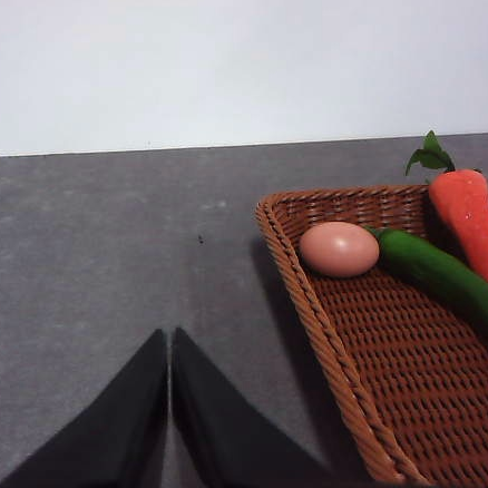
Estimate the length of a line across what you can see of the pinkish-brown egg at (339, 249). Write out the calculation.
True size ~ 4.5 cm
Opposite edges: (339, 222), (339, 276)
Size in the image = 276 - 222 = 54 px
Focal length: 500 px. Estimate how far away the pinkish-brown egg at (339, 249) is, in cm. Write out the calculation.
Distance from the camera = focal length * true size / size in the image = 500 * 4.5 / 54 = 41.7 cm
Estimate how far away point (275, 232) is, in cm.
39.3
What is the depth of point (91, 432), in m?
0.08
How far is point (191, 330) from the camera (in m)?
0.39
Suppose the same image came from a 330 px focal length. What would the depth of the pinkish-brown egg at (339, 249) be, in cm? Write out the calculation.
Distance from the camera = focal length * true size / size in the image = 330 * 4.5 / 54 = 27.5 cm
